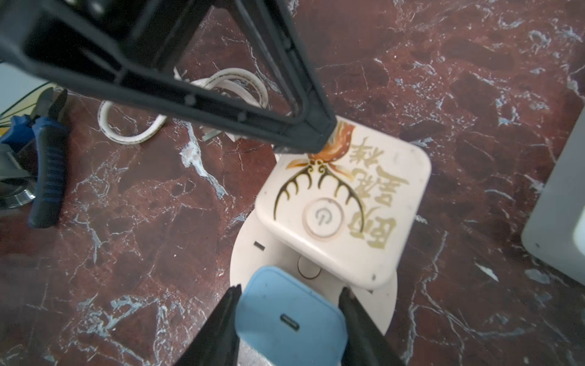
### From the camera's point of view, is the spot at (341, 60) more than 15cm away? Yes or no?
yes

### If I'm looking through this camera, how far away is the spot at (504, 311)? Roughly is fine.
13cm

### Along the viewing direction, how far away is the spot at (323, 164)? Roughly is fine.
8cm

